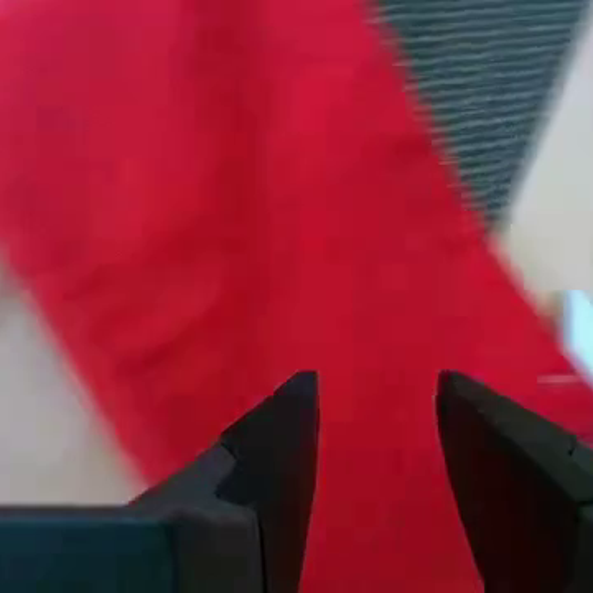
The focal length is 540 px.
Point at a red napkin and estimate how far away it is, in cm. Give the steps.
Position in the image: (211, 188)
Edges: (81, 374), (441, 160)
Size in pixels = √((441 - 81)² + (374 - 160)²) = 419 px
Physical size ≈ 12.4 cm
Distance from the camera = focal length × physical size / size in pixels = 540 × 12.4 / 419 = 16.0 cm
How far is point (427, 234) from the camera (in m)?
0.170
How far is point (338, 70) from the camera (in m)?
0.164
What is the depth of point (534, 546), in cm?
6.7
